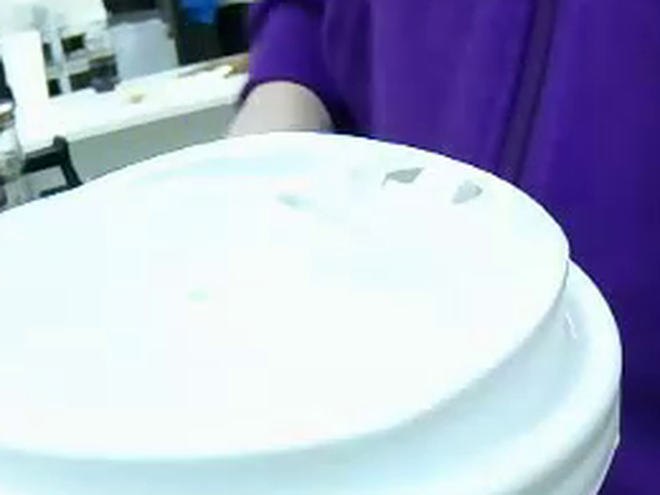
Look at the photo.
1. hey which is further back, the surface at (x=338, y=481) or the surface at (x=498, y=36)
surface at (x=498, y=36)
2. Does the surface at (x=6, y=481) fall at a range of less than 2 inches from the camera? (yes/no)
no
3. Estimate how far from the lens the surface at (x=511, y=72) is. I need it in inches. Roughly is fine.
12
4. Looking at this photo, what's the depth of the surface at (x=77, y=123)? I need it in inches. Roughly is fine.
65
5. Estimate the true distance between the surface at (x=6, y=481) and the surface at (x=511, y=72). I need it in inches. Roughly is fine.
10
